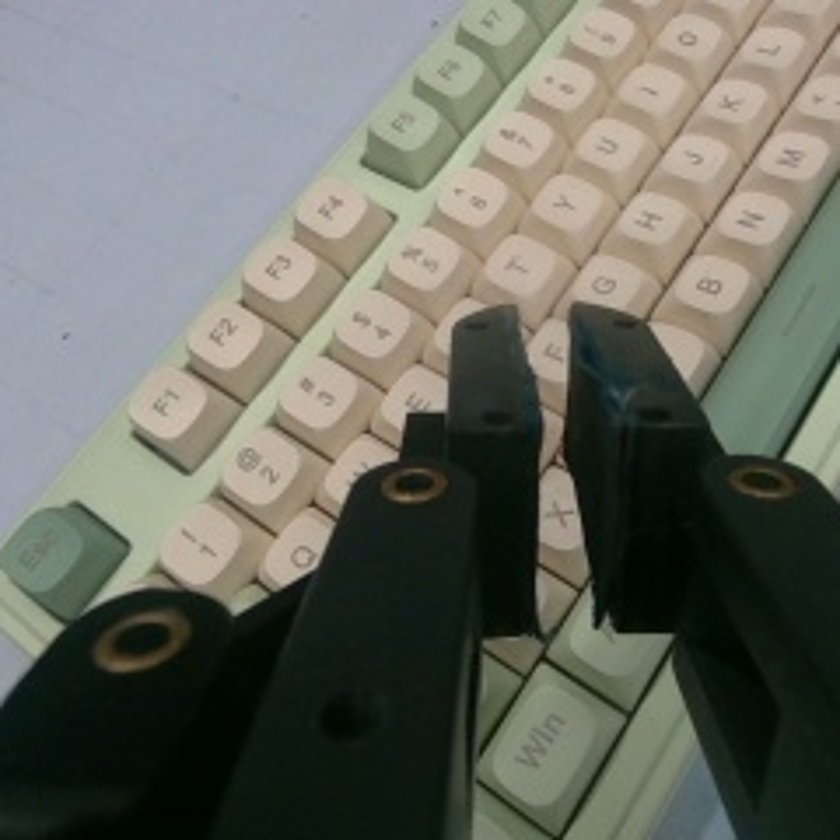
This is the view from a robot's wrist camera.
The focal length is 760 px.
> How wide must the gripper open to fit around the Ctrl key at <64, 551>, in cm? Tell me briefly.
The width of the Ctrl key at <64, 551> is 2.0 cm.
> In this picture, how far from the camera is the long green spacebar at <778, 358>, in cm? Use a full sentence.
The long green spacebar at <778, 358> lies at roughly 14.8 cm from the camera.
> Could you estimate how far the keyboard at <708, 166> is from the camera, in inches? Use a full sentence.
The z-distance from the camera to the keyboard at <708, 166> is 6.6 in.
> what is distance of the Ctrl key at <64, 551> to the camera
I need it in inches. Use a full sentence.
Relative to the camera, the Ctrl key at <64, 551> sits at a depth of 5.9 in.
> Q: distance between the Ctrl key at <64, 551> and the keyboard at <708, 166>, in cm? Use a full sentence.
Taking depth into account, the Ctrl key at <64, 551> and the keyboard at <708, 166> are 15.7 cm apart.
